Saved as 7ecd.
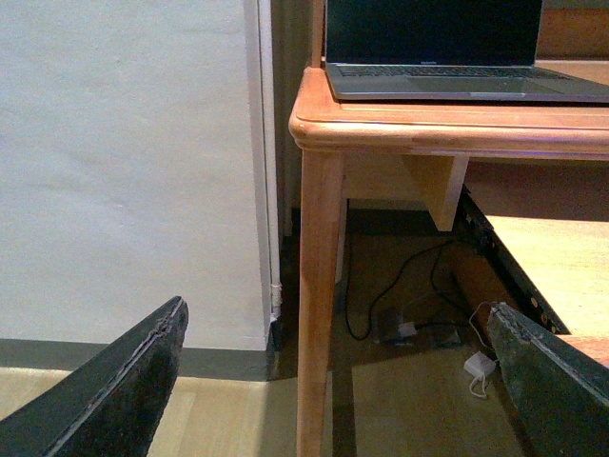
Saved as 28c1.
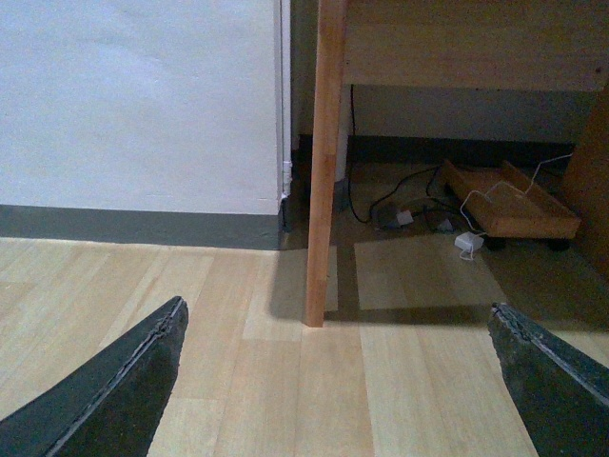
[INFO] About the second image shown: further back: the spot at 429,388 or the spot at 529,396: The spot at 429,388.
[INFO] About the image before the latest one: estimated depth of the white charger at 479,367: 0.992 meters.
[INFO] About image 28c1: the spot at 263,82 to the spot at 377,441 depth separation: 0.258 meters.
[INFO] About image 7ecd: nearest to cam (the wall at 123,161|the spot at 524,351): The spot at 524,351.
